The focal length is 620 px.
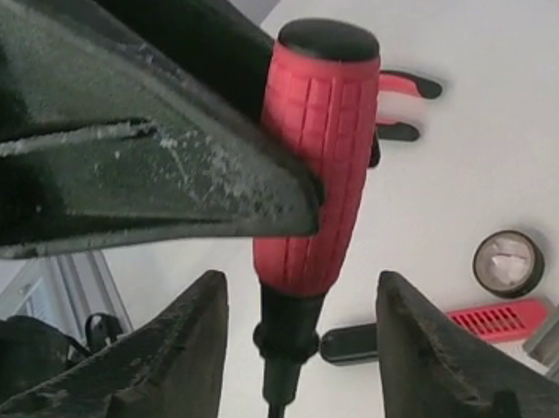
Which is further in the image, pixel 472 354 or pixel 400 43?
pixel 400 43

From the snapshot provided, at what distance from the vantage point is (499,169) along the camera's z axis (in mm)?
422

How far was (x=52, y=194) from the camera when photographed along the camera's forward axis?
138mm

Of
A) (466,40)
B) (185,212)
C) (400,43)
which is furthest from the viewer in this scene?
(400,43)

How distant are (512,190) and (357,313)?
14.0 cm

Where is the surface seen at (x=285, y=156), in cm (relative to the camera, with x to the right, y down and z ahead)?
(0.1, -0.9, 11.1)

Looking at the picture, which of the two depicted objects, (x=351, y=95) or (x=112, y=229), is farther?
(x=112, y=229)

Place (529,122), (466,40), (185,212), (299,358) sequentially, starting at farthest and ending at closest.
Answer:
(466,40) > (529,122) > (299,358) > (185,212)

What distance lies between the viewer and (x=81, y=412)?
7.0cm

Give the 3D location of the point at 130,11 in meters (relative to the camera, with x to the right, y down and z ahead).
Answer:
(-0.033, -0.044, 0.140)

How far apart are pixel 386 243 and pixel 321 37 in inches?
14.24

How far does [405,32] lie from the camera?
0.54 m

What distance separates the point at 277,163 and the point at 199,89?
2.0cm

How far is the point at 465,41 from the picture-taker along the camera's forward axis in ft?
1.61

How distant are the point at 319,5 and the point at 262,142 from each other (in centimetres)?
56.4

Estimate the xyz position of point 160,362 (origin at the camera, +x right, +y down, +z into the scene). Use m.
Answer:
(-0.017, 0.022, 0.091)

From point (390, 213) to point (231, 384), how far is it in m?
0.19

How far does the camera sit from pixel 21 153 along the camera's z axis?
126 millimetres

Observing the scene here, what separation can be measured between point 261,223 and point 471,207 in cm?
33.7

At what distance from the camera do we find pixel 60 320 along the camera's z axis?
0.70 meters

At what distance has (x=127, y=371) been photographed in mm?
88

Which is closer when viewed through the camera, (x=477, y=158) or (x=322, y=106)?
(x=322, y=106)

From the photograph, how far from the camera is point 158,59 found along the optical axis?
0.375ft
